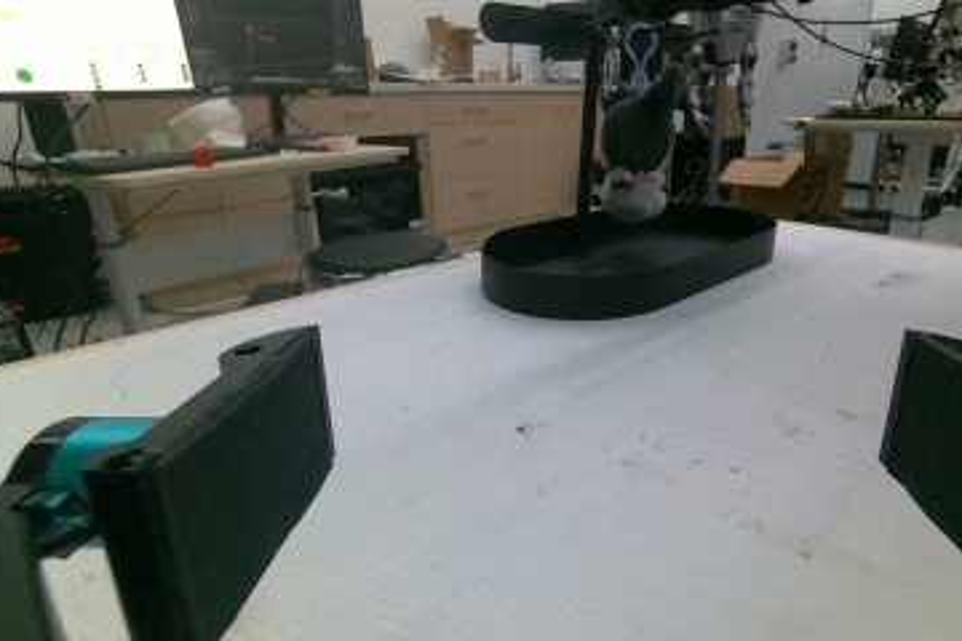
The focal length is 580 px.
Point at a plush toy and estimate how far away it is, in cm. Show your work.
Pixel: (639, 132)
Endpoints: (626, 221), (644, 91)
Size in pixels = sqrt((644 - 626)**2 + (221 - 91)**2) = 131 px
Physical size ~ 10.7 cm
Depth = focal length * physical size / size in pixels = 580 * 10.7 / 131 = 47.4 cm
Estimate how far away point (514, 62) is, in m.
3.19
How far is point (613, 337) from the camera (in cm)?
34.7
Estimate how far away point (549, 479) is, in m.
0.22
